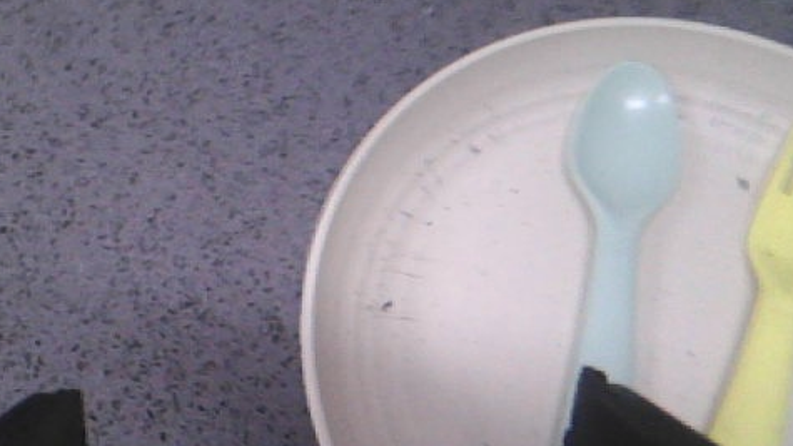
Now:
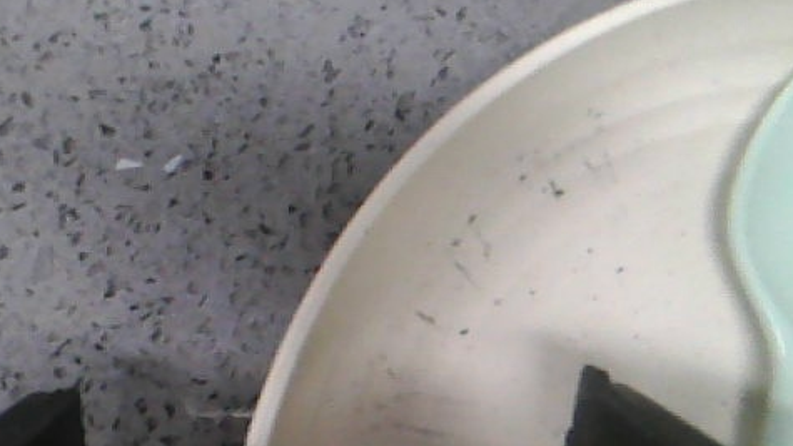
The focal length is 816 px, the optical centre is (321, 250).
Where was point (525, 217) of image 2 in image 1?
[458, 162]
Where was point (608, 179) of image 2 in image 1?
[503, 143]
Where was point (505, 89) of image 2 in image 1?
[435, 87]
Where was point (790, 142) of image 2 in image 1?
[597, 116]
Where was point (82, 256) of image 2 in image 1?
[220, 198]
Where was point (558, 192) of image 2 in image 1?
[476, 150]
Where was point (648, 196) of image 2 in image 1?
[526, 151]
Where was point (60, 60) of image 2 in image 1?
[206, 105]
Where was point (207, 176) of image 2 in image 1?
[286, 156]
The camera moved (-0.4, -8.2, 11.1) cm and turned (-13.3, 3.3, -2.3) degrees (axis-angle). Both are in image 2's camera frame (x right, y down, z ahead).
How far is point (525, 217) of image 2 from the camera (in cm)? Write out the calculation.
Same point in image 1: (458, 162)
Lens distortion: small
Without the rotation = (458, 162) rotated by (13.3, -3.3, 2.3) degrees = (423, -32)
Shift in y = -32 − 217 = -249 px
Pixels from centre = -32 − 250 = -282 px
Depth = (focal length × move down − pixels from centre × move ahead) / shift = (816 × (-8.2) − (-282) × 11.1) / (-249) = (-6691.2 − (-3130.2)) / (-249) = -3561 / (-249) = 14.3 cm
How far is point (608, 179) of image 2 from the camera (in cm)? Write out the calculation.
Same point in image 1: (503, 143)
Lens distortion: small
Without the rotation = (503, 143) rotated by (13.3, -3.3, 2.3) degrees = (471, -50)
Shift in y = -50 − 179 = -229 px
Pixels from centre = -50 − 250 = -300 px
Depth = (focal length × move down − pixels from centre × move ahead) / shift = (816 × (-8.2) − (-300) × 11.1) / (-229) = (-6691.2 − (-3330)) / (-229) = -3361.2 / (-229) = 14.7 cm
